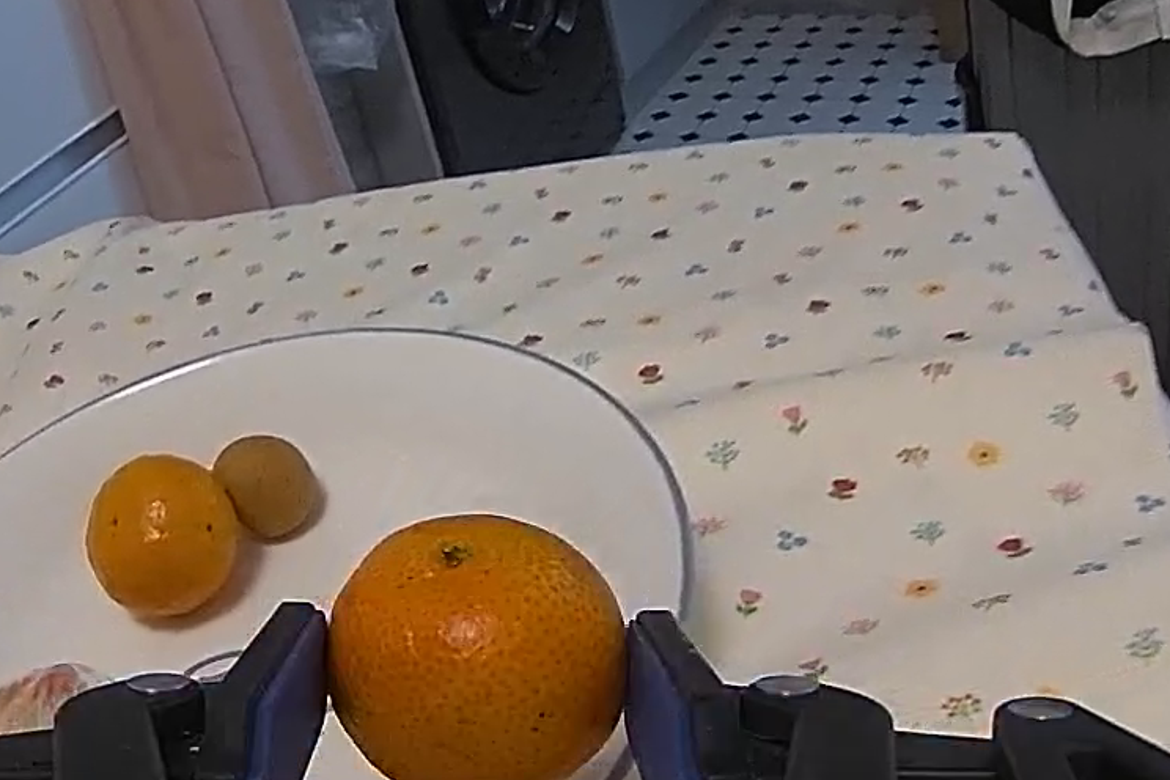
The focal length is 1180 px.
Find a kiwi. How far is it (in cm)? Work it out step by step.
Position in the image: (269, 480)
Opposite edges: (243, 437), (296, 530)
Size in the image = sqrt((296 - 243)^2 + (530 - 437)^2) = 107 px
Actual size: about 2.7 cm
Depth = focal length * actual size / size in the image = 1180 * 2.7 / 107 = 29.8 cm
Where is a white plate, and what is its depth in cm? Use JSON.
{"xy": [417, 423], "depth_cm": 30.3}
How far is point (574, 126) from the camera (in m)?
2.095
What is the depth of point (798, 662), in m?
0.231
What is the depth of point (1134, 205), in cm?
101.3
